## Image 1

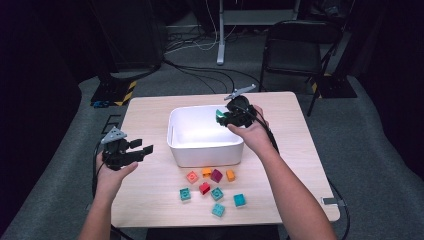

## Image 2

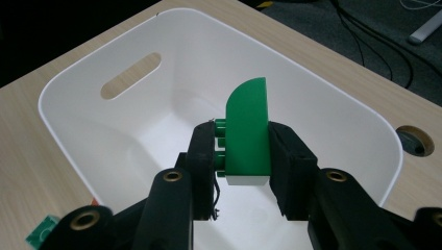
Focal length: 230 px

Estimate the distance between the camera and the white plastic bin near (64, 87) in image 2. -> 21 centimeters
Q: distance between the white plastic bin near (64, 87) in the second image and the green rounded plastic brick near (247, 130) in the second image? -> 19 centimeters
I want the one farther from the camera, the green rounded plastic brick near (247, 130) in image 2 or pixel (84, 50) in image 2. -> Pixel (84, 50) in image 2
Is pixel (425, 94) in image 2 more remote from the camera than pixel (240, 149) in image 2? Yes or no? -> Yes
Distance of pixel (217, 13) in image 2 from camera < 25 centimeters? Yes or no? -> No
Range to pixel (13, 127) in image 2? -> 35 centimeters
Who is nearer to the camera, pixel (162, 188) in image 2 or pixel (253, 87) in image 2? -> Pixel (162, 188) in image 2
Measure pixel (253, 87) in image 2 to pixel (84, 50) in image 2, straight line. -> 45 centimeters
